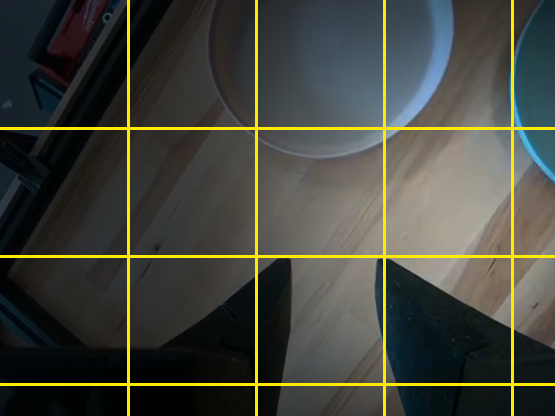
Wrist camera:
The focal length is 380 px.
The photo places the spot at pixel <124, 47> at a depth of 32.8 centimeters.
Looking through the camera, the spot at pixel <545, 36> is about 25.0 centimeters away.
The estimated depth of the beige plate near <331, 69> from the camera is 29.9 centimeters.
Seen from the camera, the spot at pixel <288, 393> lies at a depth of 30.5 centimeters.
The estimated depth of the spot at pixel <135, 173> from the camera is 34.2 centimeters.
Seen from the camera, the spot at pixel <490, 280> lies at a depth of 26.7 centimeters.
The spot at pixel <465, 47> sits 27.3 centimeters from the camera.
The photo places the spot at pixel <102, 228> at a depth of 35.0 centimeters.
